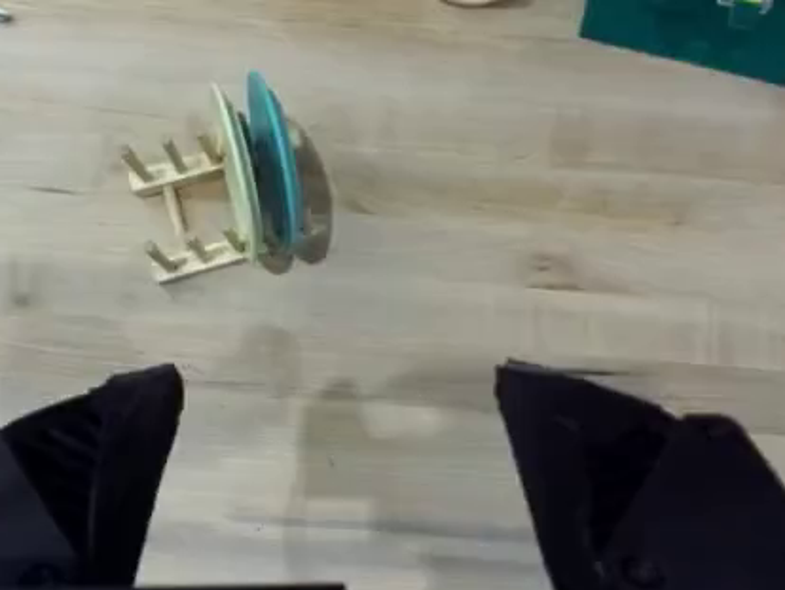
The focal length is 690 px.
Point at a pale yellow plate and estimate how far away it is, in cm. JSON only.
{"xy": [239, 171], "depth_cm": 38.8}
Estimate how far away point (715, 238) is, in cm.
50.3
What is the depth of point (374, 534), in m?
0.48
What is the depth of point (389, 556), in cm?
48.0
